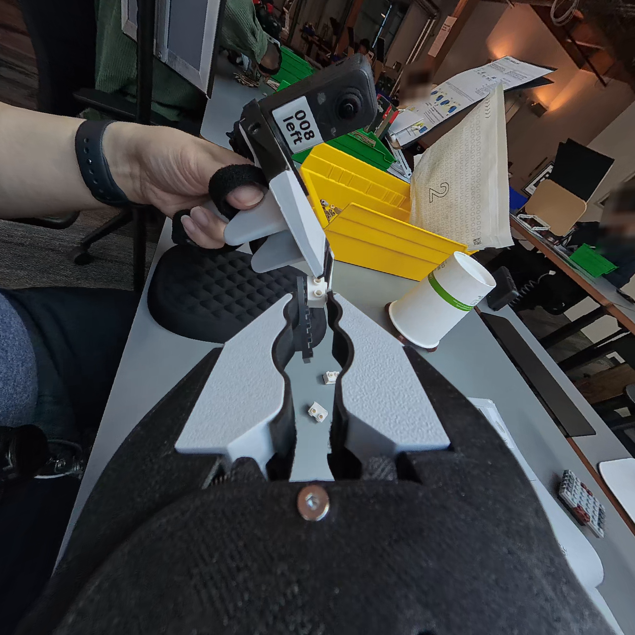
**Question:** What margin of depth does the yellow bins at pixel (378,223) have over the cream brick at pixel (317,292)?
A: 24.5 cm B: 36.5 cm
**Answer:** A

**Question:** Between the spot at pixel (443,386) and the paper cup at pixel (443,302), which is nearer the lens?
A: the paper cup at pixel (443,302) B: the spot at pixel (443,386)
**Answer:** B

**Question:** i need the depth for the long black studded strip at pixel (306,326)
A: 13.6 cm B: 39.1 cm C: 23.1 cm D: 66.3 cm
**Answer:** A

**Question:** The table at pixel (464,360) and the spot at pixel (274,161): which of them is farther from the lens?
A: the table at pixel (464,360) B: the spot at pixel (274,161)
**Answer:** A

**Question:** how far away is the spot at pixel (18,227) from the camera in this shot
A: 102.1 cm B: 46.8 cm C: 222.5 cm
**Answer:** A

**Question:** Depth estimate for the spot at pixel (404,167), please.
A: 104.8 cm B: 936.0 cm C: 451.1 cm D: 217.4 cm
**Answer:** A

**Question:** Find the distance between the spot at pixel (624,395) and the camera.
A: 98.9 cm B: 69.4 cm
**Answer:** A

